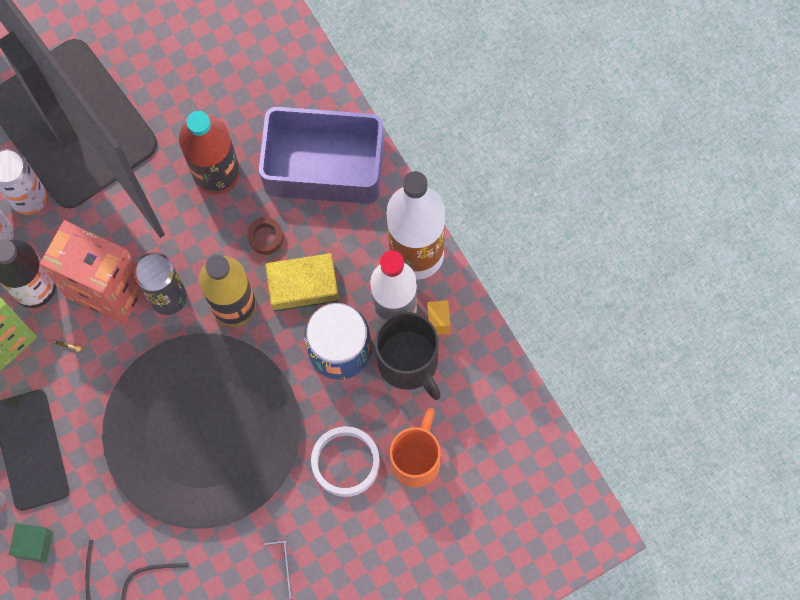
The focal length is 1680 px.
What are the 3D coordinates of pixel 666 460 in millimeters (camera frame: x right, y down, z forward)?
(474, 285, 2996)

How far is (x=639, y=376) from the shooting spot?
9.965ft

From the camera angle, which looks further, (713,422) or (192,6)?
(713,422)

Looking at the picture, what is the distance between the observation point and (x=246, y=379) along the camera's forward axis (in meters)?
2.314

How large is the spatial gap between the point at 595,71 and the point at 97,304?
1277mm

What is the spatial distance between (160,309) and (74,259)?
0.166 meters

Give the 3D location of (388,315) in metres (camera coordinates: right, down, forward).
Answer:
(-0.015, 0.021, 2.264)

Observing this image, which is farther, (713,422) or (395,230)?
(713,422)

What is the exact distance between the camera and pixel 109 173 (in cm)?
239.4

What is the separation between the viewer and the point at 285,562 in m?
2.253

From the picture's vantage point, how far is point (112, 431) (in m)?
2.290

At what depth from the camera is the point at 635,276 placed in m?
3.087

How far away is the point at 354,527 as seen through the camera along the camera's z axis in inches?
89.22

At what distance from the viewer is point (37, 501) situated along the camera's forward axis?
7.461ft

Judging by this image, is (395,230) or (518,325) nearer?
(395,230)

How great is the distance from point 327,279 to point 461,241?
82.4 centimetres

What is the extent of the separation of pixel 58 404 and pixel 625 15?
4.761ft
